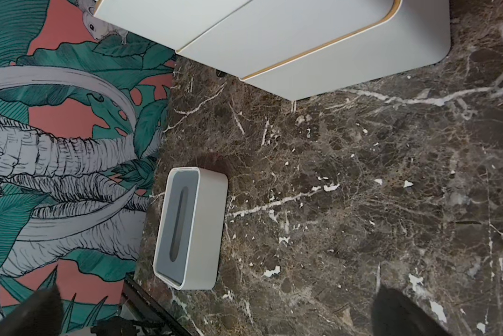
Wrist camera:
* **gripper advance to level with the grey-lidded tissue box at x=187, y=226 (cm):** 32
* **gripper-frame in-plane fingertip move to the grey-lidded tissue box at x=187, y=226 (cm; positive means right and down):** [-4, 28]
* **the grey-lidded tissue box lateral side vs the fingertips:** left
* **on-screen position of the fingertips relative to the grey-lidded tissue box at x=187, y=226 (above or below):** below
